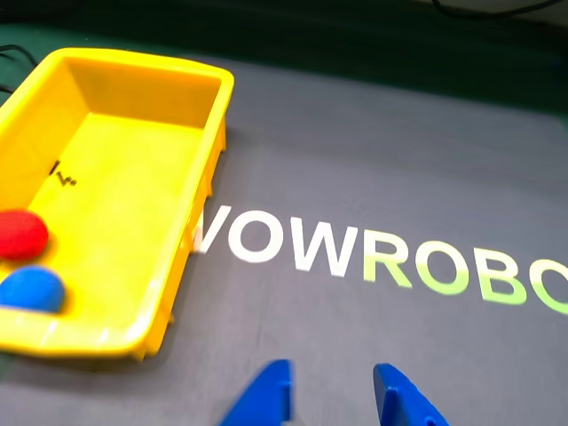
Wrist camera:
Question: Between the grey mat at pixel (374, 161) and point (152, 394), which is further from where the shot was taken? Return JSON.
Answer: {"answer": "grey mat at pixel (374, 161)"}

